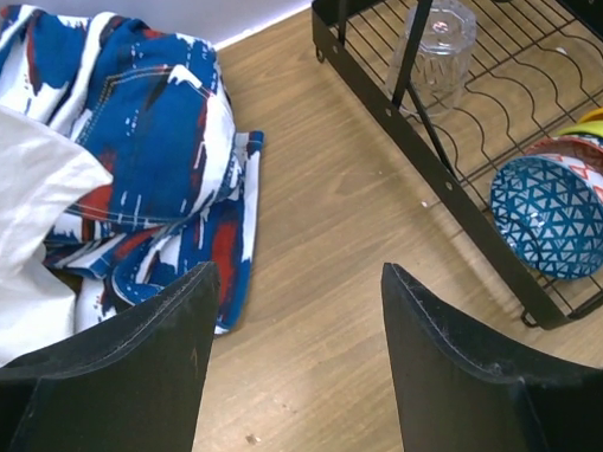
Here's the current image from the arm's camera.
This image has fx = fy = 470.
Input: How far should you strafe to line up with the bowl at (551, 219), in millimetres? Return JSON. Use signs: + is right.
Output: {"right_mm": 216}
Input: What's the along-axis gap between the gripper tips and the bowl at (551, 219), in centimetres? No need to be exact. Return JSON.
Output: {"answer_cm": 18}
